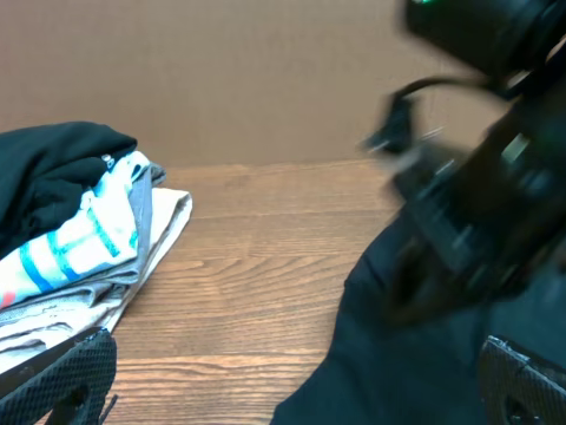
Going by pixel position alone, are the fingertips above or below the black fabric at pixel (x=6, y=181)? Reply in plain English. In the shot, the fingertips are below the black fabric at pixel (x=6, y=181).
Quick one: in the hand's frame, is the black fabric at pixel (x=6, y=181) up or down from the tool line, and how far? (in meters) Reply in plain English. For the arm to point straight at the black fabric at pixel (x=6, y=181), its up/down shift in the tool frame is 0.043 meters down.
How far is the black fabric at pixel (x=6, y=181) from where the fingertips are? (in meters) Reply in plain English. Straight-line range from the fingertips to the black fabric at pixel (x=6, y=181): 0.337 meters.
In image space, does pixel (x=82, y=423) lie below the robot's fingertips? Yes.
